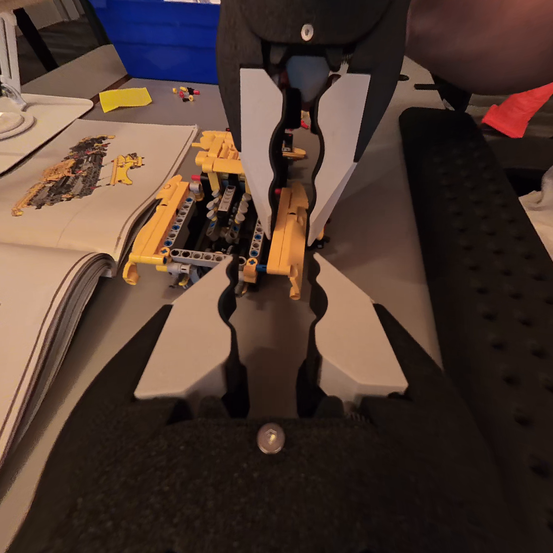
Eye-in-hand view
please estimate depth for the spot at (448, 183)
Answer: 249 millimeters.
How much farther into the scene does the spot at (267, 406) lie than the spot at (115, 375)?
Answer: 86 millimeters.
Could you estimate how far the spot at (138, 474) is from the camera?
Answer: 44 millimeters.
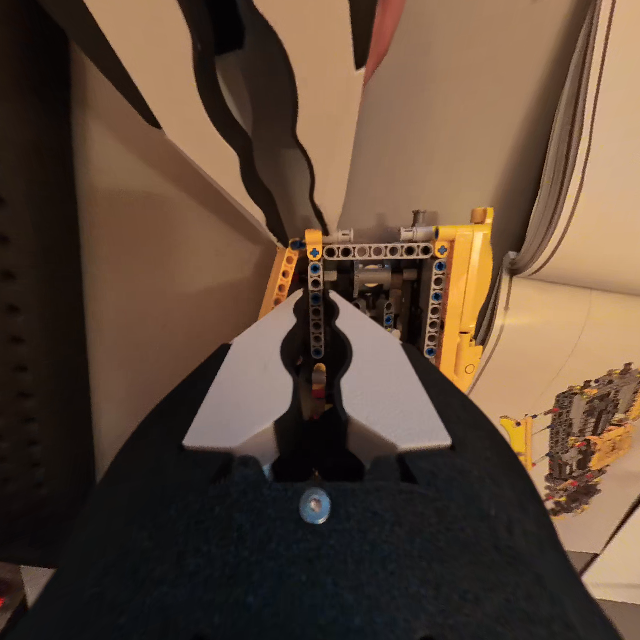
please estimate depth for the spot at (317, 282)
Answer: 145 millimeters.
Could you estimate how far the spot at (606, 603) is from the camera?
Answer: 298 millimeters.
